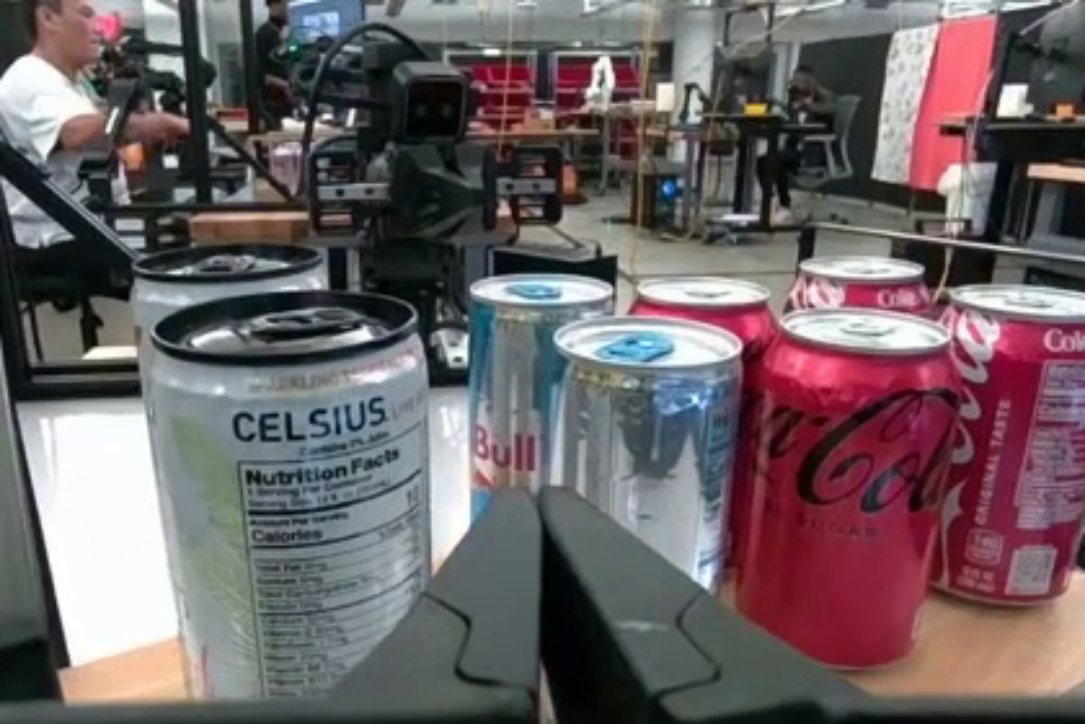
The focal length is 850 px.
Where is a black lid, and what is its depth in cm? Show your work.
Pixel: (275, 329)
Endpoints: (153, 336), (416, 320)
Span in the image = √((416 - 153)² + (336 - 320)²) = 263 px
Actual span ≈ 5.4 cm
Distance from the camera = focal length × actual span / span in the image = 850 × 5.4 / 263 = 17.5 cm
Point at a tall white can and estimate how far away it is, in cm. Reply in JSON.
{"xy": [285, 389], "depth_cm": 15.1}
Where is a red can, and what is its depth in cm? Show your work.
Pixel: (1037, 337)
Endpoints: (1022, 604), (1035, 289)
Span in the image = √((1035 - 1022)² + (604 - 289)²) = 315 px
Actual span ≈ 12.4 cm
Distance from the camera = focal length × actual span / span in the image = 850 × 12.4 / 315 = 33.5 cm
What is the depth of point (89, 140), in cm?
232.4
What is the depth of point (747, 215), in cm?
543.2
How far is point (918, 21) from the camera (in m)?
4.93
